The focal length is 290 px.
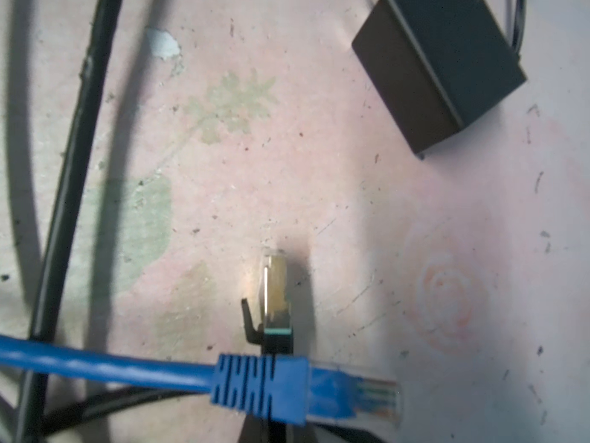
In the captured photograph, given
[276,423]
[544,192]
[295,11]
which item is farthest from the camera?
[544,192]

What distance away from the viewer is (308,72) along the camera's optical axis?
4.55 inches

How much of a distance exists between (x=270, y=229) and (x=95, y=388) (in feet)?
0.246

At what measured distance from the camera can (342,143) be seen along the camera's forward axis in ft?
0.382

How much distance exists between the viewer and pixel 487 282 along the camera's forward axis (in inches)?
5.05

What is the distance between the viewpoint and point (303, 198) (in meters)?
0.110

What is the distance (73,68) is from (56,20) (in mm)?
16

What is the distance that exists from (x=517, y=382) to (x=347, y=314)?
8.3 centimetres

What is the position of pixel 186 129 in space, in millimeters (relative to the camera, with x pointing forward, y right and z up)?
(101, -39, 30)

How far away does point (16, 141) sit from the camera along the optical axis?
0.086 meters

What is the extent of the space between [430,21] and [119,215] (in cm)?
11.7

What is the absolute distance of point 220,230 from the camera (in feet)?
0.330

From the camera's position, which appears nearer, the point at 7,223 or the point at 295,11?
the point at 7,223

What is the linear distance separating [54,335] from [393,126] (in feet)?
0.447

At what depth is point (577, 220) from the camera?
14.5 centimetres

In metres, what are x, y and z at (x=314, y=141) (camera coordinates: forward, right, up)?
(0.114, 0.007, 0.028)

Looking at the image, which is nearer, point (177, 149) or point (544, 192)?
point (177, 149)

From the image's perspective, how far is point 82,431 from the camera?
8.3 centimetres

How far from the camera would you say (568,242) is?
0.466 feet

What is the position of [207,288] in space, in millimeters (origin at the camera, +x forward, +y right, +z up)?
(97, -31, -22)

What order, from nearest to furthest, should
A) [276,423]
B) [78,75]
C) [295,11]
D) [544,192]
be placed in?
[276,423] < [78,75] < [295,11] < [544,192]

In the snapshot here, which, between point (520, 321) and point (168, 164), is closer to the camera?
point (168, 164)

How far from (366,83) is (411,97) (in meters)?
0.021
